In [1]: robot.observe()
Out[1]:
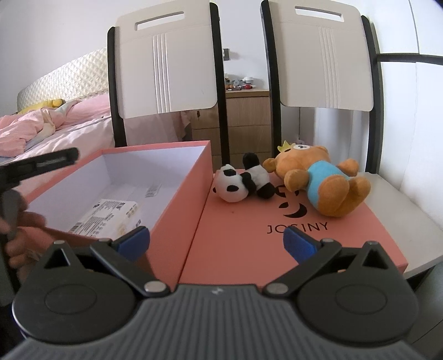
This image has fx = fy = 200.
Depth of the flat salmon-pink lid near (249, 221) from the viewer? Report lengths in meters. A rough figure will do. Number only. 0.30
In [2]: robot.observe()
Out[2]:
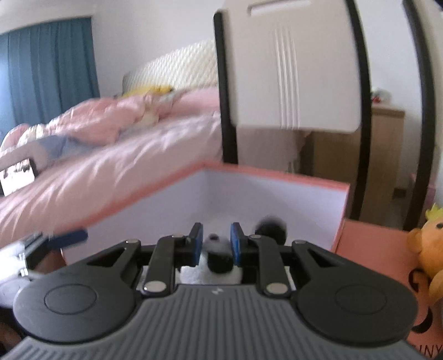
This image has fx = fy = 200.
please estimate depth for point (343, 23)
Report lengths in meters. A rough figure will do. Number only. 0.24
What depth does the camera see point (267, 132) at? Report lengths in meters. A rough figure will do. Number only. 0.68
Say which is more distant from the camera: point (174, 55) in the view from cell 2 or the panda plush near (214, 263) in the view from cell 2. point (174, 55) in the view from cell 2
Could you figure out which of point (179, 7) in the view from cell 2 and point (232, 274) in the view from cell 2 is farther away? point (179, 7) in the view from cell 2
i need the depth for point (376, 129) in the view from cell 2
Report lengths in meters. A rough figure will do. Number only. 0.60
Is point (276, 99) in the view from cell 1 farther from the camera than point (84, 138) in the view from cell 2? no
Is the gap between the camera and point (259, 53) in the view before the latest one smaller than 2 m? yes
